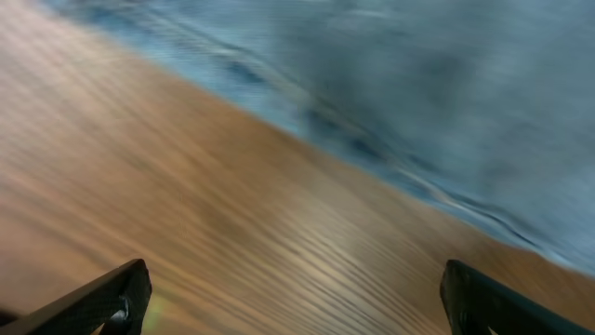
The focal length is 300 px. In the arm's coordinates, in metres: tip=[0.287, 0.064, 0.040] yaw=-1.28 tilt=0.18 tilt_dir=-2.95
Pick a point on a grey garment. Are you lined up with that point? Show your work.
Grey garment: at (437, 88)
Where the gripper would land: (299, 172)
Offset right in the picture ≈ 0.051 m
Offset up in the picture ≈ 0.041 m
Picture right, in the arm's axes = (cos(yaw), sin(yaw)) = (cos(-1.28), sin(-1.28)) = (0.287, -0.958)
Picture up, in the arm's axes = (-sin(yaw), cos(yaw)) = (0.958, 0.287)
Move = offset right × picture right + offset up × picture up = 0.051 × (0.287, -0.958) + 0.041 × (0.958, 0.287) = (0.054, -0.037) m
New position = tip + move = (0.287, 0.064) + (0.054, -0.037) = (0.341, 0.027) m
Length of the move = √(0.054² + (-0.037)²) = 0.065 m
Lined up (within 0.02 m)? 0.065 ≥ 0.02, so no
